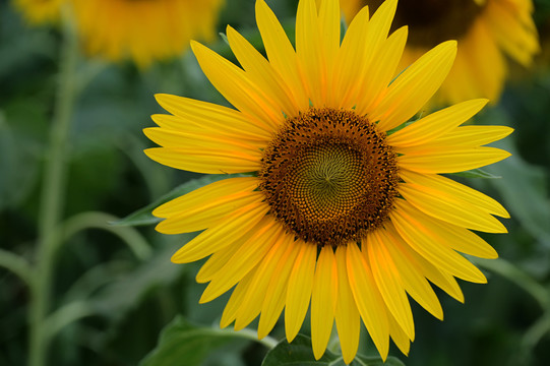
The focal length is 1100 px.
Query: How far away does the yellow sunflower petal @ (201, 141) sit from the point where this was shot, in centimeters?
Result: About 54.5cm from the camera.
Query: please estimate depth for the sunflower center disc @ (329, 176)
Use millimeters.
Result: I'd estimate 584mm.
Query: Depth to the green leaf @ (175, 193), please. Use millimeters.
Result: I'd say 557mm.
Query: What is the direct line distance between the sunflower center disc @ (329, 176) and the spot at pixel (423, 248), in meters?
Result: The distance is about 0.072m.
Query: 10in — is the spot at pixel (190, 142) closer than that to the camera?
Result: no
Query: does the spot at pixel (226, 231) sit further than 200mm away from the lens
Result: yes
